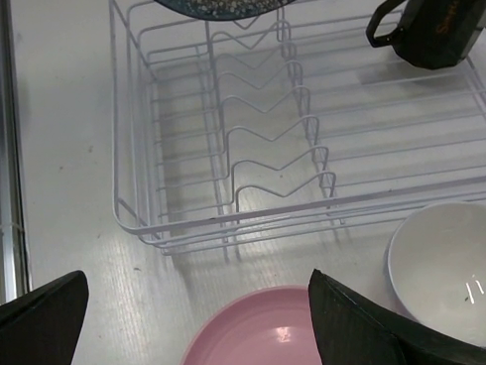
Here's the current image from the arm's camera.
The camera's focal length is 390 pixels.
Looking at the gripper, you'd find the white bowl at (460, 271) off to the right in this shot.
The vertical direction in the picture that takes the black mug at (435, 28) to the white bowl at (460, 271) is down.
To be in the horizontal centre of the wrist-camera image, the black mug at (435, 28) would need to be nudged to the left.
